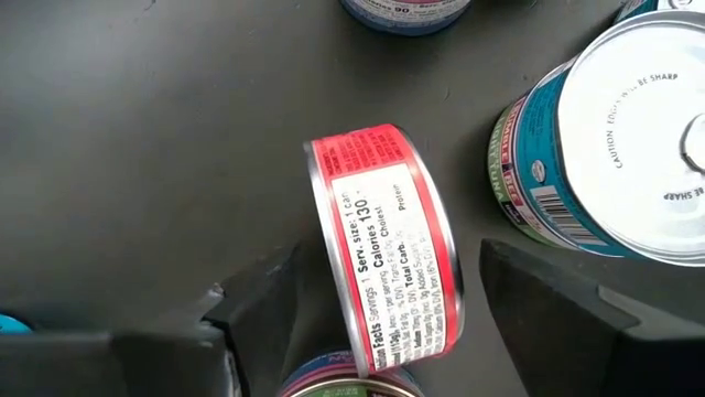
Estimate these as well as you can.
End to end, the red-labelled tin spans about 2.8 inches.
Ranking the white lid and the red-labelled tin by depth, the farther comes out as the white lid.
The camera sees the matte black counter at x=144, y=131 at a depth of 7.2 inches.
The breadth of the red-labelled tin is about 1.3 inches.
